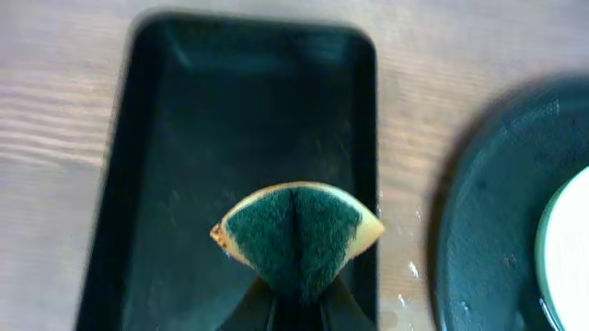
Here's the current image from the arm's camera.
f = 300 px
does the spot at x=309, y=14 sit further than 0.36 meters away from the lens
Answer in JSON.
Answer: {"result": false}
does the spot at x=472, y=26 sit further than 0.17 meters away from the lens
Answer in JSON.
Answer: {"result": true}
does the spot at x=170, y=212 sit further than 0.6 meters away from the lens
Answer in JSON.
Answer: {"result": false}
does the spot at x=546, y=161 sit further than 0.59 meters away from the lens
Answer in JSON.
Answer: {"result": false}
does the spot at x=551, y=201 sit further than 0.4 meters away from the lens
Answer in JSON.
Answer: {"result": false}
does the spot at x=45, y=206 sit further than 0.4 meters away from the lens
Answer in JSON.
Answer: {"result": false}
